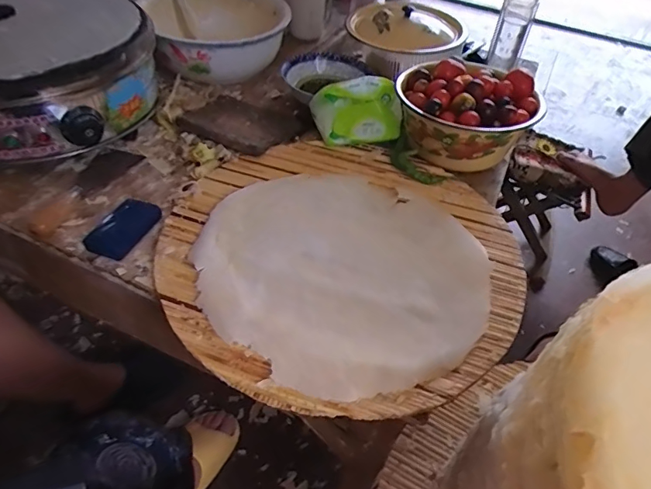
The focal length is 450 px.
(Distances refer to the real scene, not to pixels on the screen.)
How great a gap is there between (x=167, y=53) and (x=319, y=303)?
2.074 feet

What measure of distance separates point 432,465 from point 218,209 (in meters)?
0.449

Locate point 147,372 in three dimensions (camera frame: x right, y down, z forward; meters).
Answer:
(-0.378, 0.272, 0.960)

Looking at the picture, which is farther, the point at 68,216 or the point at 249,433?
the point at 249,433

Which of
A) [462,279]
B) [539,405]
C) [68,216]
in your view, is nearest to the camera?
[539,405]

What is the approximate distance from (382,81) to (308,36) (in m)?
0.548

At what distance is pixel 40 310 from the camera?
1.097m

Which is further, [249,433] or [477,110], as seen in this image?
[249,433]

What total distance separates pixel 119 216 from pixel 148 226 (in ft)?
0.142

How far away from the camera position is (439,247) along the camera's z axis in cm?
58.1

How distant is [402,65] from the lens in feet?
2.896

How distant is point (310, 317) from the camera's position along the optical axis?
19.86 inches

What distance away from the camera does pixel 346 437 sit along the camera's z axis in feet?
1.940

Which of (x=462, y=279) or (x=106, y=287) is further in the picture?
(x=106, y=287)

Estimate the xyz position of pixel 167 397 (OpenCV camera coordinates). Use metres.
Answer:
(-0.332, 0.323, 0.952)

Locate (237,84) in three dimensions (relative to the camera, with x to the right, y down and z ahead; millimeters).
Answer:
(-184, -332, 943)

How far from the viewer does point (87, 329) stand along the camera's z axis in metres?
1.072

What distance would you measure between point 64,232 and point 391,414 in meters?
0.466

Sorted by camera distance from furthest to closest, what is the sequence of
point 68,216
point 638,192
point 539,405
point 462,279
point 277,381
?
point 638,192 > point 68,216 > point 462,279 > point 277,381 > point 539,405

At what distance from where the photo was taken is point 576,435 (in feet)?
0.984

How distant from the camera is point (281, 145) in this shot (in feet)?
2.526

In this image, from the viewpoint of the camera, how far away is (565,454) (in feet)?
0.986

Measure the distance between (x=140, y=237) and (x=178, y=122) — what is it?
26.3cm
